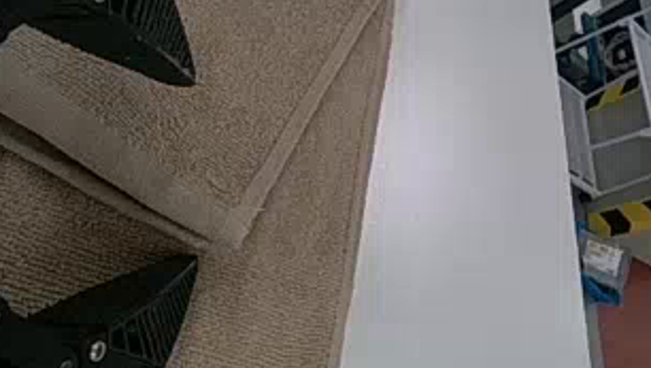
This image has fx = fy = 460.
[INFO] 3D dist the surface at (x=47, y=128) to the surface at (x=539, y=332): 12 inches.
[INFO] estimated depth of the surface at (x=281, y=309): 8 inches.
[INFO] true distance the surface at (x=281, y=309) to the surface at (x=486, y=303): 6 inches.
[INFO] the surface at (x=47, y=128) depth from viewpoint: 7 inches.
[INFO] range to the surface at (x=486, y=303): 12 inches.
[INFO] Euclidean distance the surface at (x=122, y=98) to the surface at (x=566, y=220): 14 inches.
